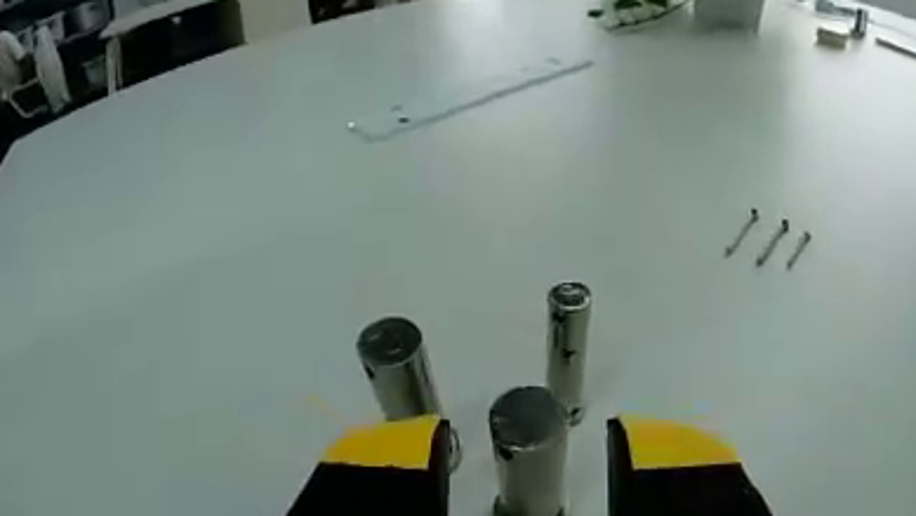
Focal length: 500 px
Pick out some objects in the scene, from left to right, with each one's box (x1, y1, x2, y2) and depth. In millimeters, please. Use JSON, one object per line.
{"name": "metal cylinder", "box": [356, 316, 459, 471], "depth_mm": 132}
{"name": "metal cylinder", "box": [546, 283, 591, 424], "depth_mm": 149}

